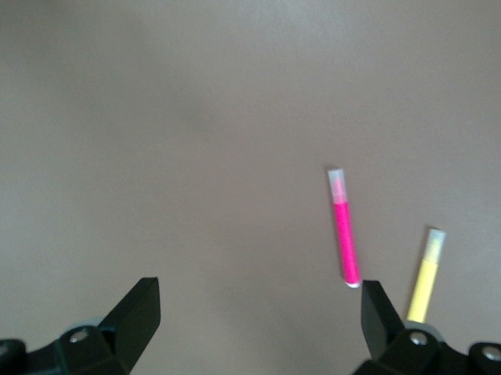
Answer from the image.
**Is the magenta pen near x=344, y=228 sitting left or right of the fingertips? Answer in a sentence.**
In this image, the magenta pen near x=344, y=228 sits on the gripper's right.

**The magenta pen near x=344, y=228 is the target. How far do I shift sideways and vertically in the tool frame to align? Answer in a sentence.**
In gripper coordinates, pointing the fingers straight at the magenta pen near x=344, y=228 calls for a shift of 75 mm right and 35 mm down.

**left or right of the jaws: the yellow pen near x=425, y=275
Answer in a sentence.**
With the gripper as reference, the yellow pen near x=425, y=275 sits to the right.

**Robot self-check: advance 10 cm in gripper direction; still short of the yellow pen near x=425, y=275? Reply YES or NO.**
YES

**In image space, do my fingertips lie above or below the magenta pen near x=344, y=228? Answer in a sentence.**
The fingertips appear below the magenta pen near x=344, y=228 in the image.

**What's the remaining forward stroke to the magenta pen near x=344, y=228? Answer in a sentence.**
In the pointing direction, the distance still to close between the jaws and the magenta pen near x=344, y=228 is 206 mm.

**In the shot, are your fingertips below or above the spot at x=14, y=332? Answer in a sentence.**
The fingertips appear above the spot at x=14, y=332 in the shot.

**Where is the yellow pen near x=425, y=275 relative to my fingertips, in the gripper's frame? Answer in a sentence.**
Measured from the fingertips in the end effector's frame, the yellow pen near x=425, y=275 lies 165 mm right, 87 mm down and 201 mm forward.

